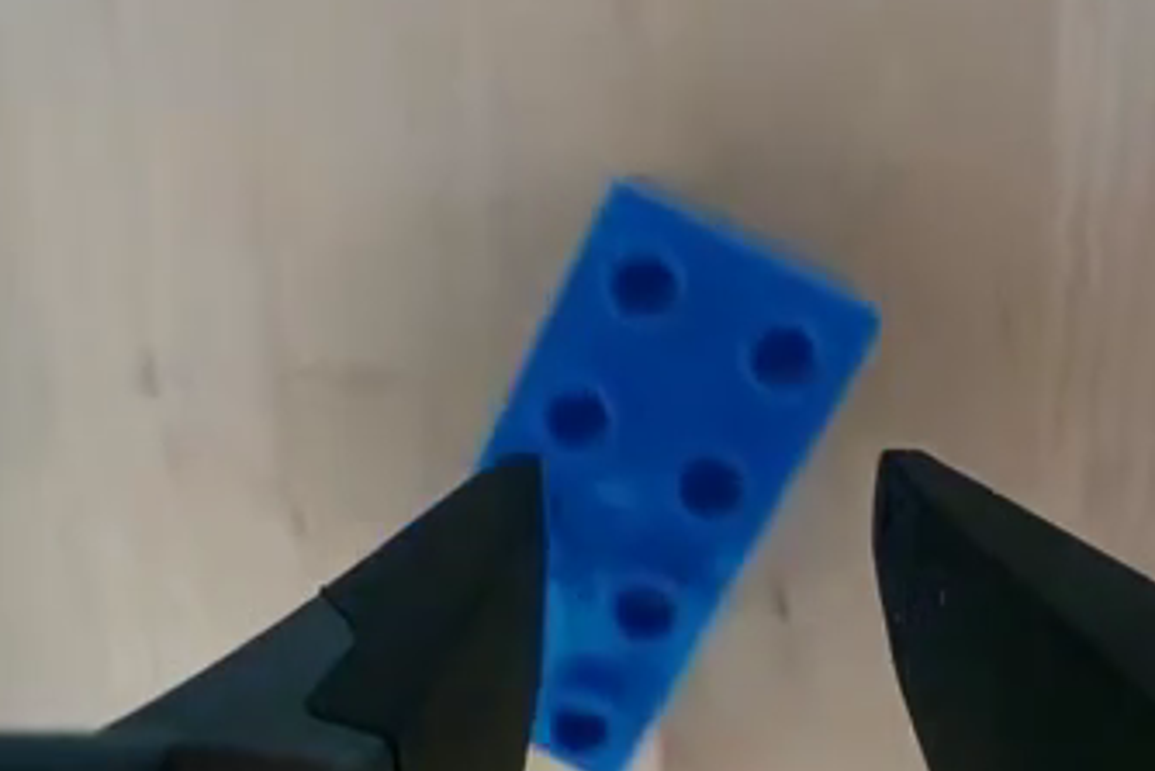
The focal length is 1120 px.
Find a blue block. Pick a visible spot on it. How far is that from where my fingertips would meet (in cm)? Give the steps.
Where the fingertips would meet: pixel (718, 521), depth ≈ 11.0 cm
Blue block: pixel (700, 347), depth ≈ 11.3 cm
Ahead = object depth − fingertip depth = 11.3 − 11.0 = 0.3 cm
Right of the fingertips ≈ -0.1 cm
Down from the fingertips ≈ -1.7 cm
Straight-line distance = √(ahead² + right² + down²) = √(0.3² + (-0.1)² + (-1.7)²) = 1.7 cm
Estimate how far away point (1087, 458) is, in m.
0.131
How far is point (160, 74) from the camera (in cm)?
13.4
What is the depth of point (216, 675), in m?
0.065
